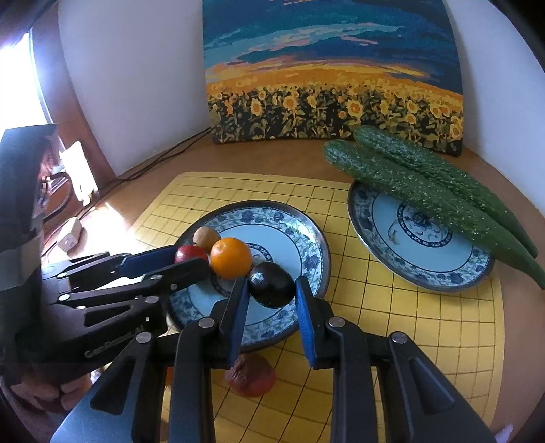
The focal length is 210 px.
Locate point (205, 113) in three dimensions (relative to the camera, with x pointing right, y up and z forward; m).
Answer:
(-0.158, 0.267, 0.420)

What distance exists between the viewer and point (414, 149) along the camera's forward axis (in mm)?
175

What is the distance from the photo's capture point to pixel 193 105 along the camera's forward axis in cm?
40.1

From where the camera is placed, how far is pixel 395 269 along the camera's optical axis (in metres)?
0.135

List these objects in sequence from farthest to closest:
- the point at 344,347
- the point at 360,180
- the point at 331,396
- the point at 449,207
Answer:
the point at 360,180 > the point at 449,207 > the point at 331,396 > the point at 344,347

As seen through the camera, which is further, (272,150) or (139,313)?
(272,150)

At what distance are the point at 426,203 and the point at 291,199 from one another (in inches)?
5.60

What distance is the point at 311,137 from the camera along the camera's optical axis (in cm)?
33.5

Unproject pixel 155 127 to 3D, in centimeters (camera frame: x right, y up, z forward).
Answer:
(-28.3, 24.0, 40.2)

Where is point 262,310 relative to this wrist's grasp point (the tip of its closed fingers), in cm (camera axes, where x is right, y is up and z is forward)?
(-0.9, -2.5, 1.9)

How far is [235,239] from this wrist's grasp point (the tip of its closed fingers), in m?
0.050

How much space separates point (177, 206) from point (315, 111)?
26.5 cm

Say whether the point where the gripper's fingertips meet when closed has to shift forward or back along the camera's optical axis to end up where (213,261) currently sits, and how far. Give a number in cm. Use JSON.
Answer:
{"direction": "forward", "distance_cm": 2.7}

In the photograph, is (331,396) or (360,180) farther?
(360,180)

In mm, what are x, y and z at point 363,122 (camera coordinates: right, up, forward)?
(150, 175, 293)

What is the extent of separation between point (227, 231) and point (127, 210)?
0.228 m

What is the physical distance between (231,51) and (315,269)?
0.397 meters

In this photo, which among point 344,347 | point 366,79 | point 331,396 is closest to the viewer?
point 344,347

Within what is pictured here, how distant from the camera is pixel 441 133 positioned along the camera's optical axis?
0.812ft

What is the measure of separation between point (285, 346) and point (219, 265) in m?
0.077

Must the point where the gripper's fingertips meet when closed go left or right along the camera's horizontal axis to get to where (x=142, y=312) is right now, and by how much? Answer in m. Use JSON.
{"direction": "left", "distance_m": 0.058}

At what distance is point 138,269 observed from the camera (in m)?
0.139

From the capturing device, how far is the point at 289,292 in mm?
115

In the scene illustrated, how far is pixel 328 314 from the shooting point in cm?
8.5

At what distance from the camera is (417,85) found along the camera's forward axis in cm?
22.4

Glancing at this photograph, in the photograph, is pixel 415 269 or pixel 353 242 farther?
pixel 353 242

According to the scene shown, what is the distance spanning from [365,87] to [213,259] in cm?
33.7
